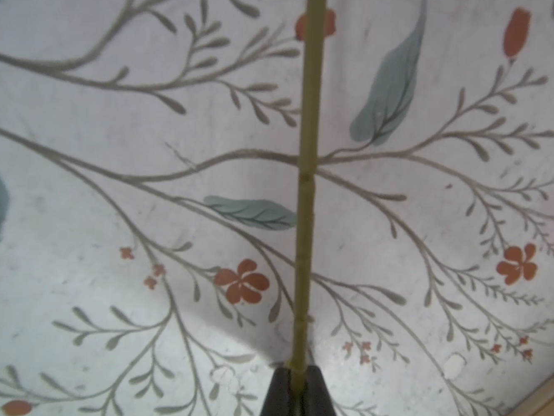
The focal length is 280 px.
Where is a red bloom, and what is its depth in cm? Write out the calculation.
Pixel: (516, 265)
Endpoints: (496, 268), (531, 262)
Span in the image = √((531 - 496)² + (268 - 262)²) = 36 px
Actual span ≈ 1.2 cm
Depth = focal length · actual span / span in the image = 280 · 1.2 / 36 = 9.3 cm
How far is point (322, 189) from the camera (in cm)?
8.2
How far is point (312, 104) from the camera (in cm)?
7.4
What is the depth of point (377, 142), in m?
0.08
